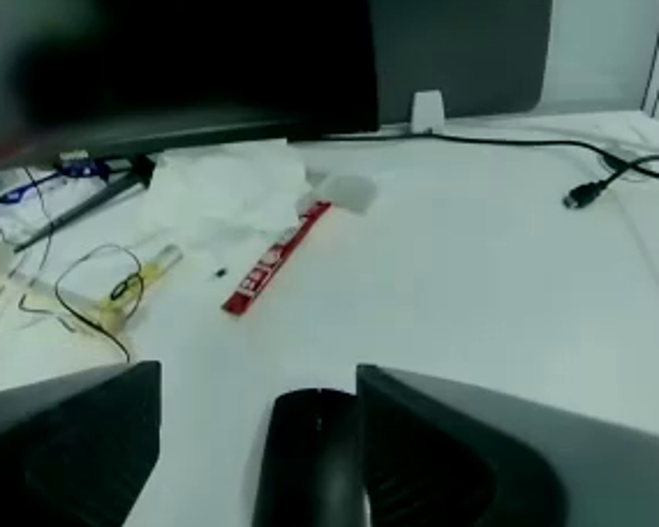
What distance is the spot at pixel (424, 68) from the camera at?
about 14.4 in
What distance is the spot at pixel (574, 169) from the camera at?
about 13.9 in
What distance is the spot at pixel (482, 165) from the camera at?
about 14.8 in
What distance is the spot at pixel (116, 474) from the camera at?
about 2.7 in
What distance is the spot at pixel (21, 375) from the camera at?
about 9.8 in
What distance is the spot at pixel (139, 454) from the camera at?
about 3.1 in
